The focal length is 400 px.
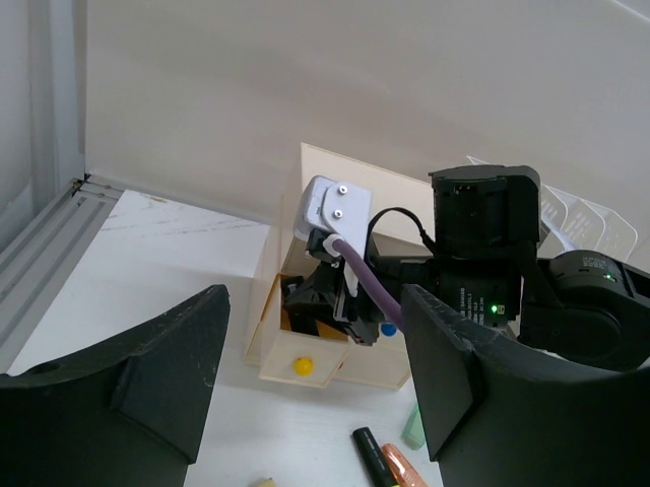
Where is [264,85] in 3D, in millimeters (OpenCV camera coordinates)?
(-104, -267, 647)

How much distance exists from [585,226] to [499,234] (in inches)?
22.17

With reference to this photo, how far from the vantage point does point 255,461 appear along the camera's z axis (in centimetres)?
41.9

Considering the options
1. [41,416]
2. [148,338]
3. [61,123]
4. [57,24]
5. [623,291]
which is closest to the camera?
[41,416]

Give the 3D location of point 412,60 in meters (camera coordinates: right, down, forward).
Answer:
(0.137, -0.305, 0.637)

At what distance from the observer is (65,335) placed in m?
0.45

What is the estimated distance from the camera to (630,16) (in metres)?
0.62

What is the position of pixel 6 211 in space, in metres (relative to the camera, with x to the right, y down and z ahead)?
(-0.535, -0.063, 0.655)

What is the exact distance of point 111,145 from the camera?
69.0cm

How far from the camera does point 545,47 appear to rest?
2.089 ft

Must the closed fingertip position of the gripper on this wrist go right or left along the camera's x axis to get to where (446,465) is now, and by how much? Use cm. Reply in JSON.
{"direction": "right", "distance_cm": 3.4}

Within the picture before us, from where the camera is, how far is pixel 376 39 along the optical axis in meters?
0.61

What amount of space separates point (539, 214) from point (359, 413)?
35.5cm

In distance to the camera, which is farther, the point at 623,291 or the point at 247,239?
the point at 247,239

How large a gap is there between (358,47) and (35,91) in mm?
528

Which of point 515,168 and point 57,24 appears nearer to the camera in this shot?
point 515,168

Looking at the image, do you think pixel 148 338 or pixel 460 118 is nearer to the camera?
pixel 148 338

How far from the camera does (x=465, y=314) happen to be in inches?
10.95

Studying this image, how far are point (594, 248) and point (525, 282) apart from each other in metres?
0.59

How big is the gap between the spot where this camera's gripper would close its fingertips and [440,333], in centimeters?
6.4

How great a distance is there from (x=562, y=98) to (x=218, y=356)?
77.6cm

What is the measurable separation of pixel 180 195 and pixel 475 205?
2.056 feet

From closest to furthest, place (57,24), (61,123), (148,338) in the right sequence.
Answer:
(148,338), (57,24), (61,123)

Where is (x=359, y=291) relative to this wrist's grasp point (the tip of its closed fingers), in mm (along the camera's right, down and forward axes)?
(29, 15, 145)

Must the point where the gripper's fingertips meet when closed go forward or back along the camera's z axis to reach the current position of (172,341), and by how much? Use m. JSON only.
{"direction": "back", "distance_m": 0.053}

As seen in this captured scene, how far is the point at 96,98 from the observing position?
642 millimetres

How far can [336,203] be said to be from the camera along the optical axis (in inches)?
10.31
